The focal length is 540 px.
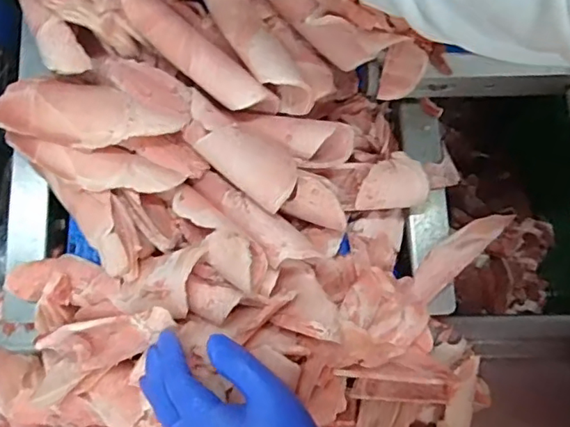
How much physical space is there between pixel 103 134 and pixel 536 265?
895mm

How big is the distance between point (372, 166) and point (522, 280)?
676 millimetres

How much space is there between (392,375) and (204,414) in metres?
0.200

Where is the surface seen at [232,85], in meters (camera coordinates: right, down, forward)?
(-0.051, -0.122, 0.511)

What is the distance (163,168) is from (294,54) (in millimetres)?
172

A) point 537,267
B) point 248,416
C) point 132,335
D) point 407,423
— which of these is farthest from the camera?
point 537,267

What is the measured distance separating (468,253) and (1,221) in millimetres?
492

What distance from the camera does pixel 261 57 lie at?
49.4 centimetres

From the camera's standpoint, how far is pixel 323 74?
539 millimetres

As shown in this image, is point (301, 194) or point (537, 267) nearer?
point (301, 194)

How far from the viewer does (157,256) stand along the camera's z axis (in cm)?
49.7

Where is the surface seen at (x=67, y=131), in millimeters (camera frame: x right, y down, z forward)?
(-203, -77, 486)

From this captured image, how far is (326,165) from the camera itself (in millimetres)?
532

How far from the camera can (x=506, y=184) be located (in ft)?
3.629

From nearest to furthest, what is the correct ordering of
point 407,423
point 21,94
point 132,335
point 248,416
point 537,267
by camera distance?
point 248,416
point 132,335
point 21,94
point 407,423
point 537,267

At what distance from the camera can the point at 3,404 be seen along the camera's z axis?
0.533m

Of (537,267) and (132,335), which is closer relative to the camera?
(132,335)

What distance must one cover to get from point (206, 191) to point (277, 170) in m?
0.084

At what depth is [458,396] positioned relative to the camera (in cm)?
56.9

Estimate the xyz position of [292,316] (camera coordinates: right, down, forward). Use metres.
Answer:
(0.006, 0.094, 0.504)

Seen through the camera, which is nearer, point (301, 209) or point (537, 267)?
point (301, 209)

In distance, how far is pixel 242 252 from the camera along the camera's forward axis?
44.6 cm

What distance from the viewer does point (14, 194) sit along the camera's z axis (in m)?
0.848
